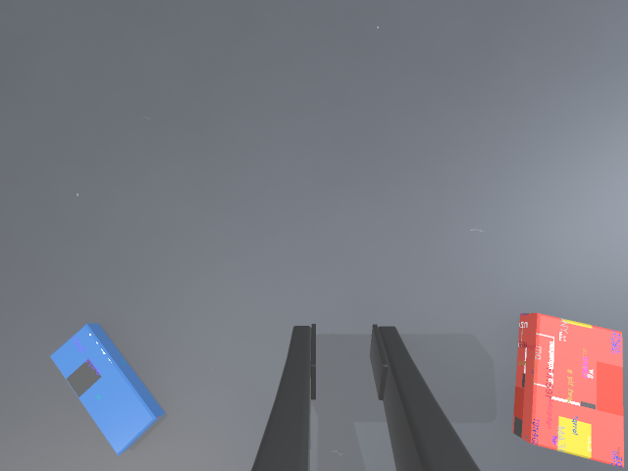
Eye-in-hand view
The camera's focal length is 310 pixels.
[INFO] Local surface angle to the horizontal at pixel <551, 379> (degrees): 0
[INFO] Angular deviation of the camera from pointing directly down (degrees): 15
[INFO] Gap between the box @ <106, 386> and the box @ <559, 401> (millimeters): 152
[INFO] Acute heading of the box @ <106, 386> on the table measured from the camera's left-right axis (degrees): 46
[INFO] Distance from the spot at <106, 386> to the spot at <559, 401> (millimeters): 189
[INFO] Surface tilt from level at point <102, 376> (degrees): 0
